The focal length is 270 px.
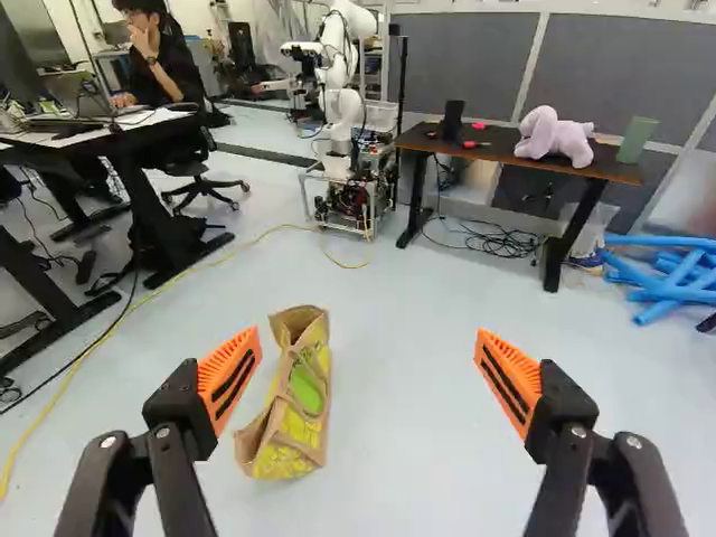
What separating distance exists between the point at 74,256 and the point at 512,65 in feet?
9.560

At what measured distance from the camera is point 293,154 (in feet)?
10.427

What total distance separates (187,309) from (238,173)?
195.3cm

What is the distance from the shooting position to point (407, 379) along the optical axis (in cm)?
106.5

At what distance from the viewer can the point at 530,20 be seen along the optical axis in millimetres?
1275

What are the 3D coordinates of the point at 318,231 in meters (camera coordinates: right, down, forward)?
(-0.359, -0.344, 1.901)

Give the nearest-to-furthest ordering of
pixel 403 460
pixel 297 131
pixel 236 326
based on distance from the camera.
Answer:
pixel 403 460
pixel 236 326
pixel 297 131

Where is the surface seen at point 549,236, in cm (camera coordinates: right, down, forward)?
(121.8, -28.8, 179.0)

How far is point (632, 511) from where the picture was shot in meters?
0.082

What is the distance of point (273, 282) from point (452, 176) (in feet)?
4.472

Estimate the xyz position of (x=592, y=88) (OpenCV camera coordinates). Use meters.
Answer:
(1.133, -0.967, 1.318)

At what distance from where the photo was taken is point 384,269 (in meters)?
1.582

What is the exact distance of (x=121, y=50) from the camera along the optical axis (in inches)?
173.87

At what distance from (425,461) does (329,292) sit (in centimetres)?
86.8

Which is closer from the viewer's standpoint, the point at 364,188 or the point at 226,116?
the point at 364,188

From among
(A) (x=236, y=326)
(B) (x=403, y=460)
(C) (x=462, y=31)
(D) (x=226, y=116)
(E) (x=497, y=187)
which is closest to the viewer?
(B) (x=403, y=460)

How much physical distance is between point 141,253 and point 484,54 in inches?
85.55

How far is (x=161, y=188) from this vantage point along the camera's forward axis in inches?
98.66

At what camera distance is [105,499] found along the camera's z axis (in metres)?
0.082

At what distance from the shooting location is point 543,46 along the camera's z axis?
131.2 centimetres

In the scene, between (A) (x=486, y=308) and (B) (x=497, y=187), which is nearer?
(A) (x=486, y=308)

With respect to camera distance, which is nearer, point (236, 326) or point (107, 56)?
point (236, 326)

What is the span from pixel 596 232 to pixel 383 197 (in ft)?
4.066
